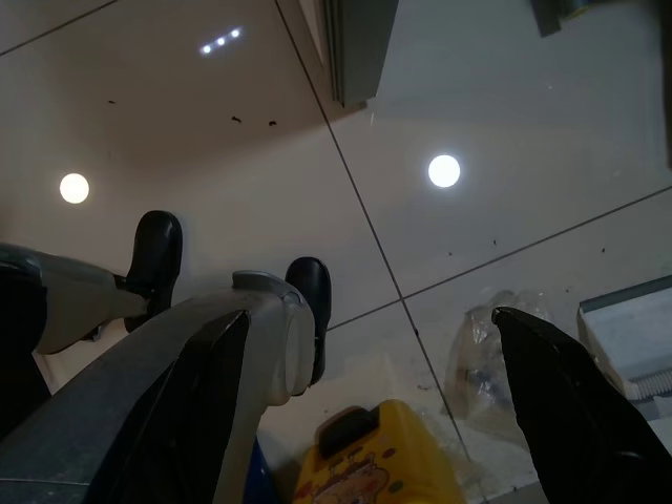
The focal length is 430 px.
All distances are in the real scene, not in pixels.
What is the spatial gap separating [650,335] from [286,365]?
1.731 feet

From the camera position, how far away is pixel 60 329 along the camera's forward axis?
38.7 cm

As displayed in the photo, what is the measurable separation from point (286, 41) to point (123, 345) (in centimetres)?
53.9

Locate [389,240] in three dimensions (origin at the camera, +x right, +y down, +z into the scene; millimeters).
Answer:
(83, -3, 638)

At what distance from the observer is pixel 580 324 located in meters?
0.609

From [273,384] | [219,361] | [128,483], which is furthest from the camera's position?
[273,384]

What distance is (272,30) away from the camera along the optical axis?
61.5cm

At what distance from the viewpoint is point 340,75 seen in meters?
0.402

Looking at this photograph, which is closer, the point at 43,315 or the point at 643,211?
the point at 43,315

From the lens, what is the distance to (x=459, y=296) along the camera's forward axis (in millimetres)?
633

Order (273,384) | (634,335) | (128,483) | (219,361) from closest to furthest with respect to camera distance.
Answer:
(128,483) → (219,361) → (273,384) → (634,335)

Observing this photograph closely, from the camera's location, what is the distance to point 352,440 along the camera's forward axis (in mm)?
608

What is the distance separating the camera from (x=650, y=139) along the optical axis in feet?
1.988

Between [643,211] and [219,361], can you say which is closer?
[219,361]

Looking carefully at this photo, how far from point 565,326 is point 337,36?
1.731 ft

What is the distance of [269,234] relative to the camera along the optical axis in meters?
0.645

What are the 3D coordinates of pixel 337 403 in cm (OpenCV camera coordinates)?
(0.7, 24.9, 65.6)

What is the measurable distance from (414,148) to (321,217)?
0.170 metres

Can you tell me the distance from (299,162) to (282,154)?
2.7 cm

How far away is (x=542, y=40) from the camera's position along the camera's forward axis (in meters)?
0.602

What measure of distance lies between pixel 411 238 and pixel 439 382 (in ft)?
0.727

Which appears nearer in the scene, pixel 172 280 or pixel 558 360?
pixel 558 360

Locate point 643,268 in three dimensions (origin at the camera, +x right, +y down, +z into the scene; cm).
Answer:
(45.0, 3.8, 61.3)
